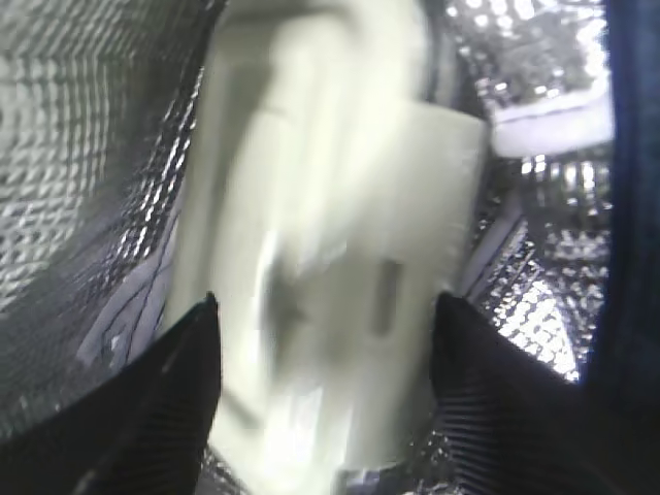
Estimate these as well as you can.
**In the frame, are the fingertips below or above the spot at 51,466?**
above

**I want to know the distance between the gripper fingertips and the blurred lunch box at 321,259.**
0.019 metres

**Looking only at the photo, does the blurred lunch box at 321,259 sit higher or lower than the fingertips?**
higher

